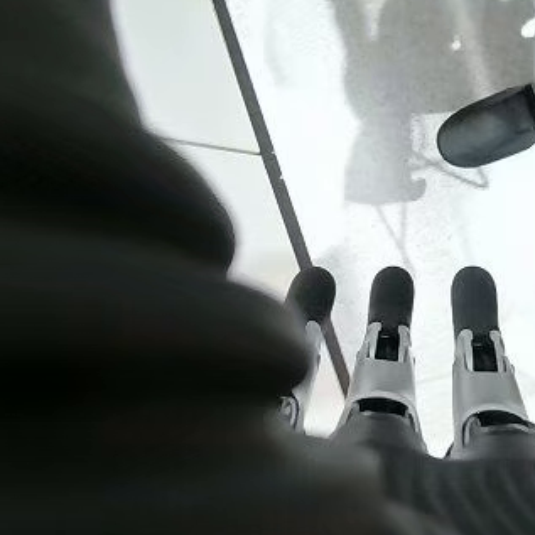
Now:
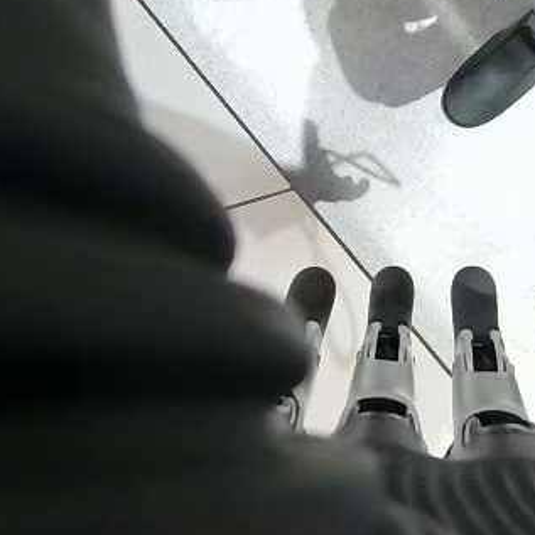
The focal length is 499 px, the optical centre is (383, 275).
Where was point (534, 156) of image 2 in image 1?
[505, 215]
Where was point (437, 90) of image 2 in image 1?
[439, 120]
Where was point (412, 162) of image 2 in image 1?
[391, 178]
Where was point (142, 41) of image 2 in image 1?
out of view
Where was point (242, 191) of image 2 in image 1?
[199, 134]
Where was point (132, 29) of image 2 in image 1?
out of view
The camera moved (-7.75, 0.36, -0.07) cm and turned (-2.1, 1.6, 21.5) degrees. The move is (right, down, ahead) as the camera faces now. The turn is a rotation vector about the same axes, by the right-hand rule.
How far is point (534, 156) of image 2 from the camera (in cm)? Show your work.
In image 1: (505, 215)
Lens distortion: small
Corrected for the turn = (505, 215) rotated by (2.1, -1.6, -21.5) degrees = (458, 159)
Shift in x = 458 - 534 = -76 px
Pixels from centre = 458 - 383 = 75 px
Depth = (focal length * move right - pixels from centre * move ahead) / shift = (499 * (-7.75) - 75 * (-0.07)) / (-76) = (-3867.25 - (-5.25)) / (-76) = -3862 / (-76) = 50.8 cm
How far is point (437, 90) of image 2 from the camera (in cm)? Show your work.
In image 1: (439, 120)
Lens distortion: small
Corrected for the turn = (439, 120) rotated by (2.1, -1.6, -21.5) degrees = (361, 93)
Shift in x = 361 - 437 = -76 px
Pixels from centre = 361 - 383 = -22 px
Depth = (focal length * move right - pixels from centre * move ahead) / shift = (499 * (-7.75) - (-22) * (-0.07)) / (-76) = (-3867.25 - 1.54) / (-76) = -3868.79 / (-76) = 50.9 cm
